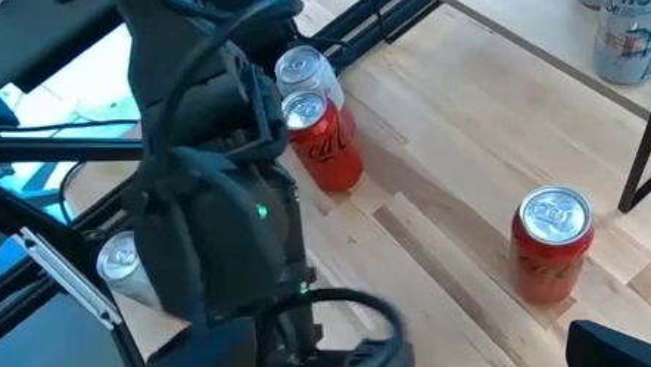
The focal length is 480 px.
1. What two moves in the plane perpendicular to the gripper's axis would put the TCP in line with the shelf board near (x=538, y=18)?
Right 0.136 m, up 0.106 m.
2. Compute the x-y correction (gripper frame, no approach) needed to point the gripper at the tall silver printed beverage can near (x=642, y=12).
Right 0.168 m, up 0.097 m.
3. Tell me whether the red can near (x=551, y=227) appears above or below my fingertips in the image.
Above.
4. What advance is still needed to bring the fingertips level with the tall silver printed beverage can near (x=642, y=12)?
Approx. 0.263 m.
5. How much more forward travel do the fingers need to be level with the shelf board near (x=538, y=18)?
Approx. 0.391 m.
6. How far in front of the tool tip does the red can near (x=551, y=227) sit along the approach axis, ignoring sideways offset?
Approx. 0.261 m.
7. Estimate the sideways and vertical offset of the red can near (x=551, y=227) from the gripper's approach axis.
Right 0.124 m, down 0.056 m.
